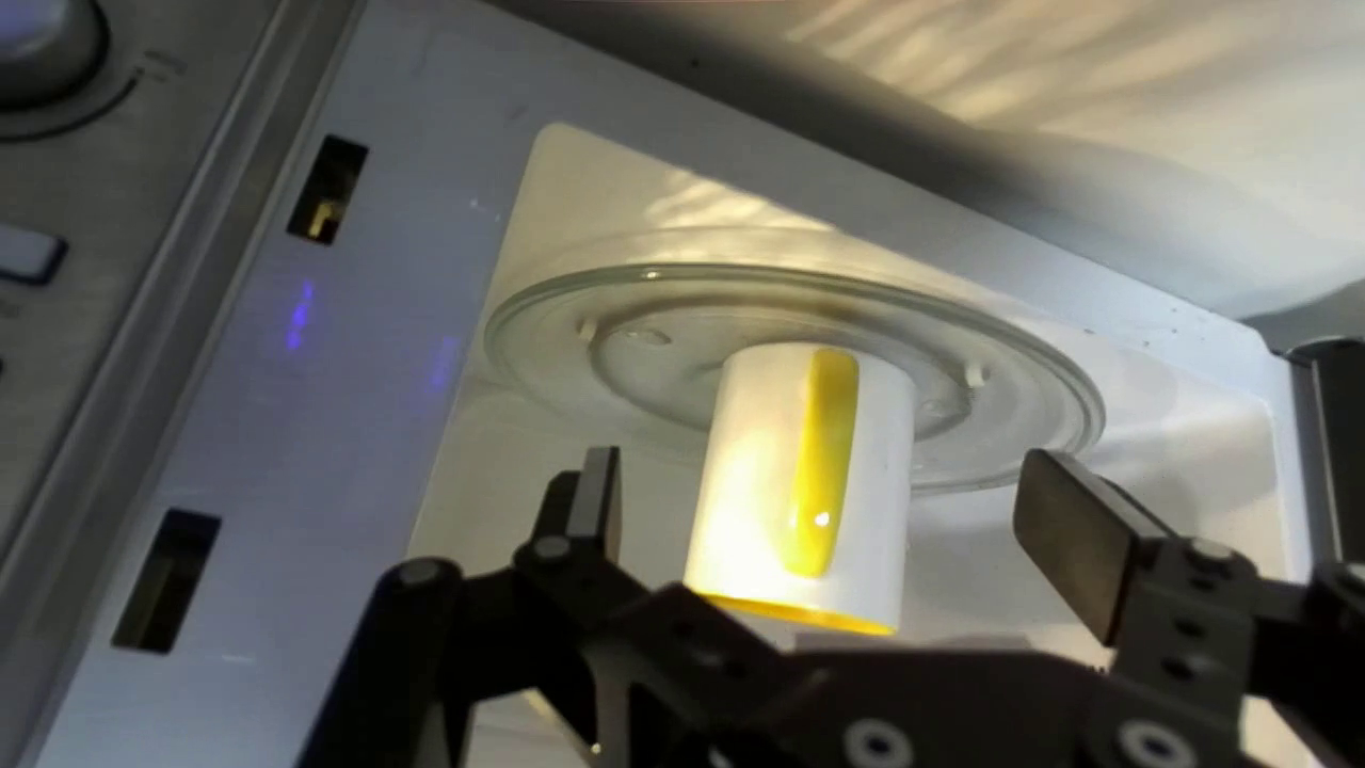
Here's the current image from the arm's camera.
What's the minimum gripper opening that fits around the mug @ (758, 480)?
Roughly 7.8 cm.
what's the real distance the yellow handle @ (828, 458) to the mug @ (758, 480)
About 2.6 cm apart.
